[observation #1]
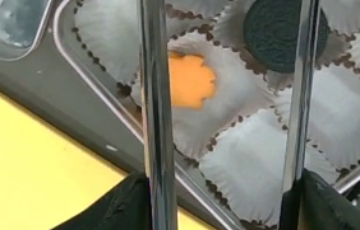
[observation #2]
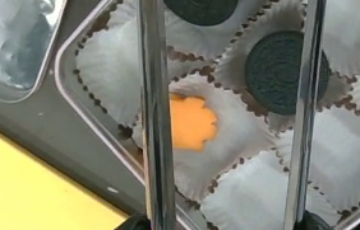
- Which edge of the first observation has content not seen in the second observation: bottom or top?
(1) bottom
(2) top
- (1)
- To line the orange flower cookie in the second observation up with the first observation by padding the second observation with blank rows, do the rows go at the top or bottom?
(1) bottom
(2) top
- (1)
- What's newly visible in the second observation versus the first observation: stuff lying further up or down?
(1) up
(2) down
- (1)
